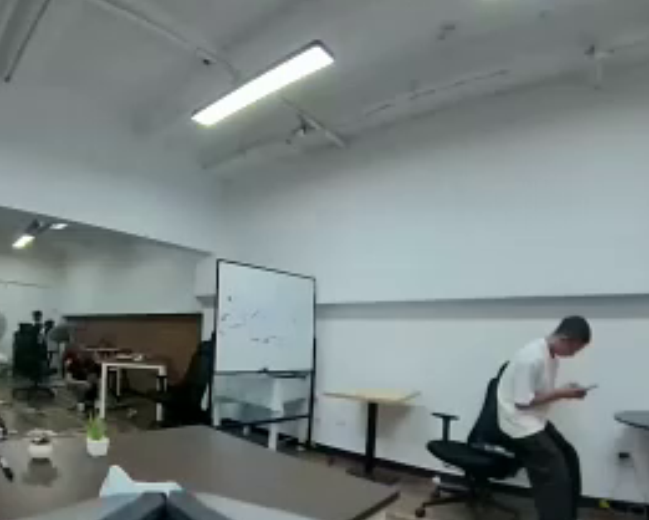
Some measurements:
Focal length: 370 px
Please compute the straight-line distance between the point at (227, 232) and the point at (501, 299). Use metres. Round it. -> approximately 2.9 m
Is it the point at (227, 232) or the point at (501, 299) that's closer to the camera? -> the point at (501, 299)
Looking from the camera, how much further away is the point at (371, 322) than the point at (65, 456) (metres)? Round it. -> approximately 2.8 m
